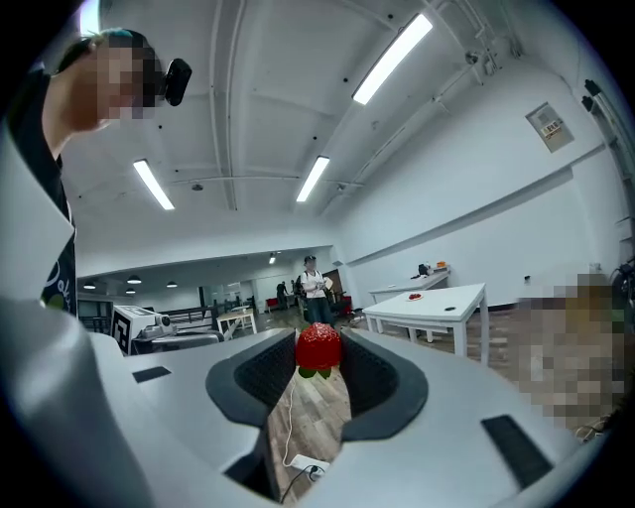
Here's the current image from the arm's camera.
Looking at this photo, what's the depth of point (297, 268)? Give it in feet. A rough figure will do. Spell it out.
Twenty-one feet.
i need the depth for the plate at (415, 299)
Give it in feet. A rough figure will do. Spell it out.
Three feet.
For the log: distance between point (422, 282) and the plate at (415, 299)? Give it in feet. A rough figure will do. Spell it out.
Three feet.
